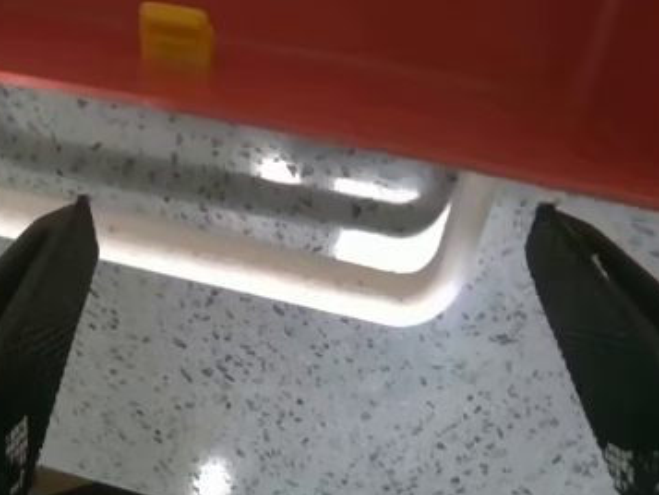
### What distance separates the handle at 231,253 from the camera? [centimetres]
~15.5 cm

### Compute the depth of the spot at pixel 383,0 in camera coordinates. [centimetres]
~15.2 cm

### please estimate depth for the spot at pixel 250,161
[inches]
~6.8 in

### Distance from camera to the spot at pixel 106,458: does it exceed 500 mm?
no

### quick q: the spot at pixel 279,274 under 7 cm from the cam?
no

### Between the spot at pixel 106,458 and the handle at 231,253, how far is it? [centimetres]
~12.8 cm

